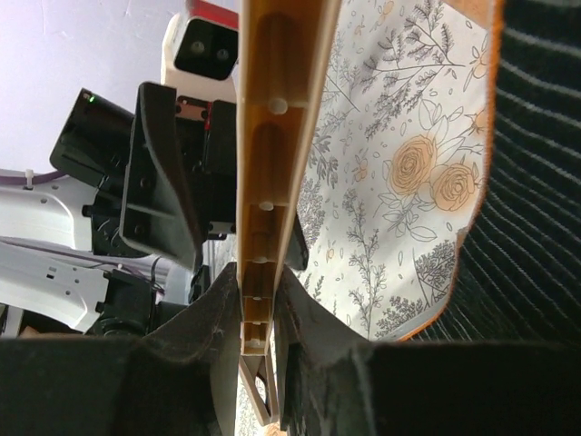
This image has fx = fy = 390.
Compared to pixel (x=3, y=413), how much farther from the lens is pixel (x=18, y=52)?
A: 30.1 centimetres
B: 51.6 centimetres
Answer: B
Depth of pixel (x=37, y=133) from the viewer?
A: 62.9 centimetres
B: 41.4 centimetres
Answer: A
Check whether pixel (x=138, y=112) lies at a greater depth than pixel (x=23, y=92).
A: No
B: Yes
Answer: A
